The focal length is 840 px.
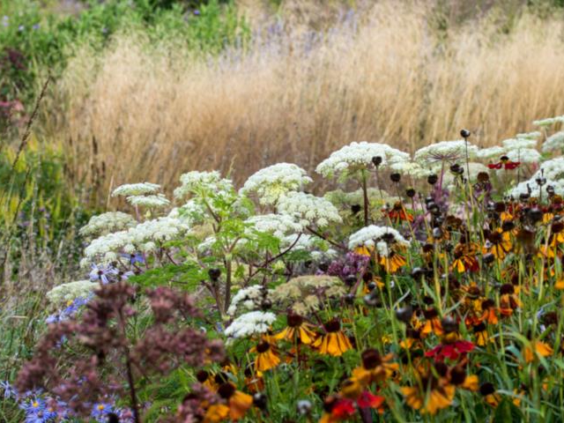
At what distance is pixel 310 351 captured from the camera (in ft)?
7.23

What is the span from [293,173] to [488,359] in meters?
1.04

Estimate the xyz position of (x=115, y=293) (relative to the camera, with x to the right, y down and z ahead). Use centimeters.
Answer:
(-32, 16, 163)

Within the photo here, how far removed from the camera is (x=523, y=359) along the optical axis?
1744mm

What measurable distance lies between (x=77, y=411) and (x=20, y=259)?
332 centimetres

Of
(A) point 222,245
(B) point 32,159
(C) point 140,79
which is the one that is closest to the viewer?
(A) point 222,245

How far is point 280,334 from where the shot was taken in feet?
6.58

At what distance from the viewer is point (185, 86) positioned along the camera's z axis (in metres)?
7.05

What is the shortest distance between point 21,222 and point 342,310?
368 cm

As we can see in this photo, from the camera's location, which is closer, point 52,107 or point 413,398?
point 413,398

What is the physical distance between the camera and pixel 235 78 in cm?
717

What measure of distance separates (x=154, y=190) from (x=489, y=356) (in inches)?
62.1

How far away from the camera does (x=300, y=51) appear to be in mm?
8451

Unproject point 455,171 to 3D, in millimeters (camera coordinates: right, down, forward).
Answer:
(607, -141, 2935)

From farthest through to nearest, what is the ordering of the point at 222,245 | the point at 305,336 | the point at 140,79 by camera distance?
the point at 140,79 → the point at 222,245 → the point at 305,336

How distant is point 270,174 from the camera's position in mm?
2894

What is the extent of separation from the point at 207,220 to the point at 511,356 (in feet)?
3.88

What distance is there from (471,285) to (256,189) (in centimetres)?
108

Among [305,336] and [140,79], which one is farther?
[140,79]

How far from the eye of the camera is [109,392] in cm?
212

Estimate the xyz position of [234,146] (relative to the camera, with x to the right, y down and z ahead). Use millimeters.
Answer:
(-351, -483, 6284)

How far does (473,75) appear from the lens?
726 cm
